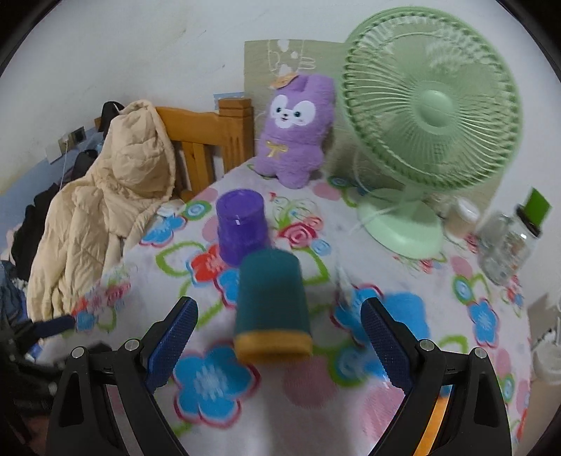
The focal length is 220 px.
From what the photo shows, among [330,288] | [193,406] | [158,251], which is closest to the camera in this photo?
[193,406]

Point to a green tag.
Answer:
(536, 208)

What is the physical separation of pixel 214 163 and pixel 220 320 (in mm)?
494

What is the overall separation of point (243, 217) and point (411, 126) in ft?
0.632

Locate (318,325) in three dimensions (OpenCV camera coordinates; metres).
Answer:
(0.042, 0.090, 0.213)

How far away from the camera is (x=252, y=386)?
166mm

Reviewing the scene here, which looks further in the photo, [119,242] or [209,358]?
[119,242]

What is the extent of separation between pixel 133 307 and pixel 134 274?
0.051m

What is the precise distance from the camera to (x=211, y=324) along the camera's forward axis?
20.9cm

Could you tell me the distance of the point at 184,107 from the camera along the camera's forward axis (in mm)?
493

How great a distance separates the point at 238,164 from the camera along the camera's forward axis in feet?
1.606

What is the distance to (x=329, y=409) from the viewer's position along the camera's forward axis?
15.0 cm

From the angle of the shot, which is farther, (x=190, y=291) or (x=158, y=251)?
(x=158, y=251)

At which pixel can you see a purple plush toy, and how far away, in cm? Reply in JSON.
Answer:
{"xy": [295, 130], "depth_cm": 33.1}

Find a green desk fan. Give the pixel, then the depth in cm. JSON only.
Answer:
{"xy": [428, 105], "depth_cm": 12.9}

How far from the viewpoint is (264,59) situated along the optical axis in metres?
0.336

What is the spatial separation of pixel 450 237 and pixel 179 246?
1.530 ft

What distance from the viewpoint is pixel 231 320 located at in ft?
0.702

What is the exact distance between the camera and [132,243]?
421 millimetres

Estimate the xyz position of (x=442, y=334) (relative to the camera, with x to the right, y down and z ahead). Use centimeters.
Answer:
(20.6, 11.9, 19.4)
